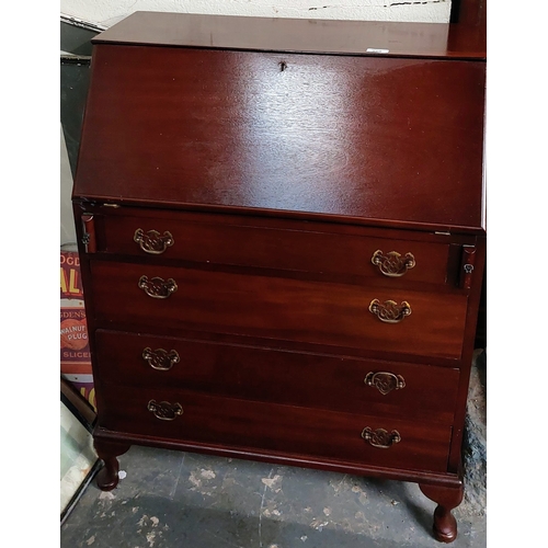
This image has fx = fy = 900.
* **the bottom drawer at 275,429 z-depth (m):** 1.86
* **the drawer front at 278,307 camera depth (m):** 1.72
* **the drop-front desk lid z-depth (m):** 1.66
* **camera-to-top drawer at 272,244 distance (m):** 1.66
